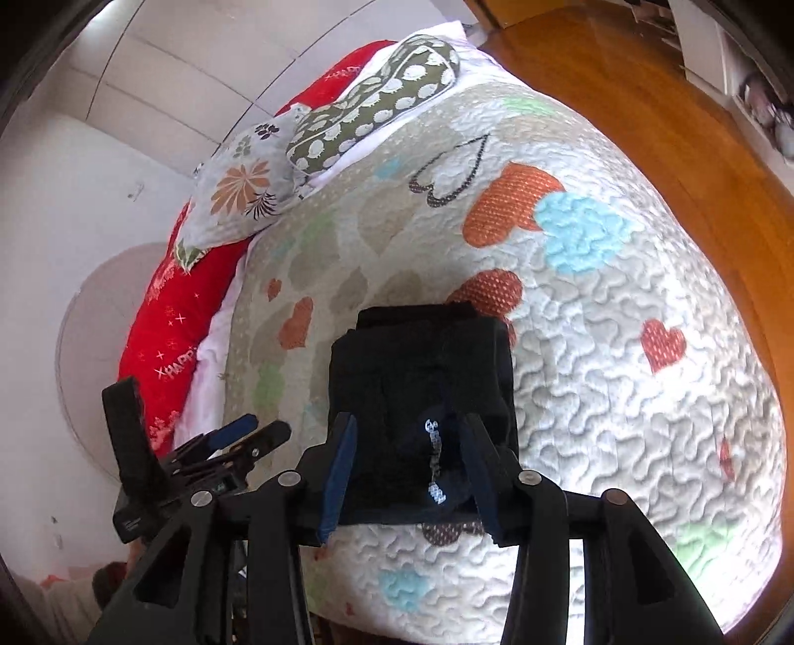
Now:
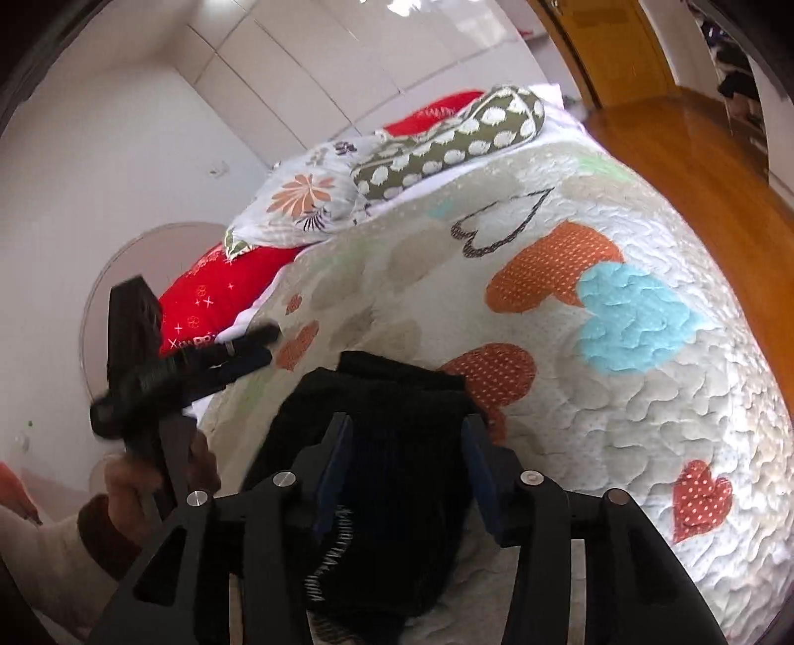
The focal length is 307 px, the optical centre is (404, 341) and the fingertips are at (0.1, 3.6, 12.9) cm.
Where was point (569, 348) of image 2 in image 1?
[541, 262]
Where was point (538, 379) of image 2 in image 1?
[525, 289]
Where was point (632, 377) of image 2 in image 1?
[591, 273]
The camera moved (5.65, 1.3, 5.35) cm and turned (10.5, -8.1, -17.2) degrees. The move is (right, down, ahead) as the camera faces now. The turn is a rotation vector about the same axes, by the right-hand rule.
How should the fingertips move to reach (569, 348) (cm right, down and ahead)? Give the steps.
Same point in image 1: (541, 262)
Lens distortion: too large to triangulate
Estimated depth ~ 17.5 cm
Right of the camera ~ 10.5 cm
Down from the camera ~ 0.4 cm
From the fingertips = (right, down, depth) - fingertips = (10.5, 0.4, 17.5) - (0.1, 3.6, 12.9) = (10.4, -3.2, 4.6) cm
Between the fingers? no
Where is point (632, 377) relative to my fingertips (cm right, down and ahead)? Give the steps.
Same point in image 1: (591, 273)
Lens distortion: significant, but it mostly cancels in the depth
With the camera's turn undone = (591, 273) rotated by (-10.5, 8.1, 17.2) degrees = (659, 396)
Disparity in x = 659 - 632 = 27 px
Pixels from centre = 659 - 404 = 255 px
Depth = (focal length * move right - pixels from centre * move ahead) / disparity = (307 * 5.65 - 255 * 5.35) / 27 = (1734.55 - 1364.25) / 27 = 370.3 / 27 = 13.7 cm
Right of the camera ~ 12.8 cm
Down from the camera ~ 2.0 cm
From the fingertips = (right, down, depth) - fingertips = (12.8, 2.0, 13.7) - (0.1, 3.6, 12.9) = (12.7, -1.6, 0.8) cm
Between the fingers? no
